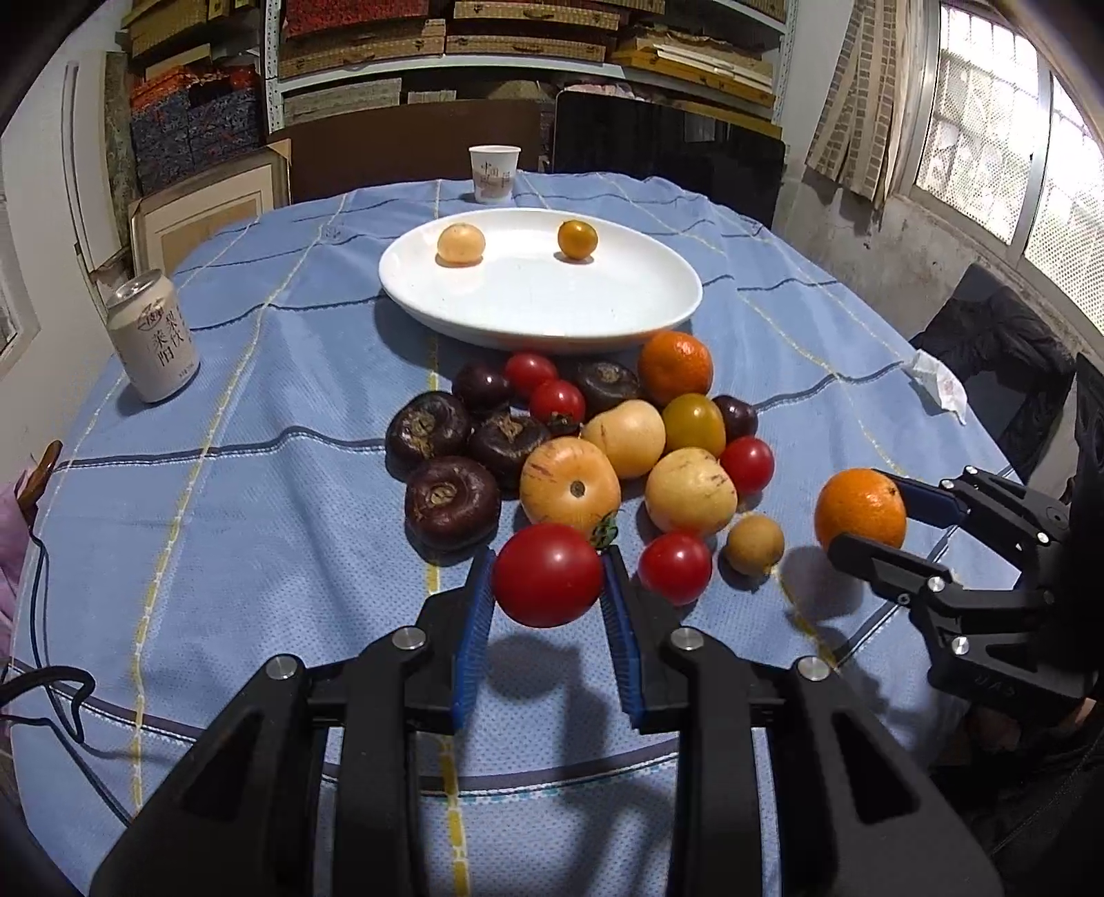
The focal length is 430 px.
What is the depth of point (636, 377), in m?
0.240
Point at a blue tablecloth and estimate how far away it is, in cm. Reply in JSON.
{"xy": [242, 553], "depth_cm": 16.0}
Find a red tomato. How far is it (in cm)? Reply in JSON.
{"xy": [546, 574], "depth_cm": 10.3}
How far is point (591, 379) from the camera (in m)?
0.230
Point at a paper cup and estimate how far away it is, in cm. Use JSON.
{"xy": [493, 173], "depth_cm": 48.7}
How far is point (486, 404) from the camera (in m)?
0.222
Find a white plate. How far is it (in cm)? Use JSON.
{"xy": [537, 318], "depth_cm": 29.4}
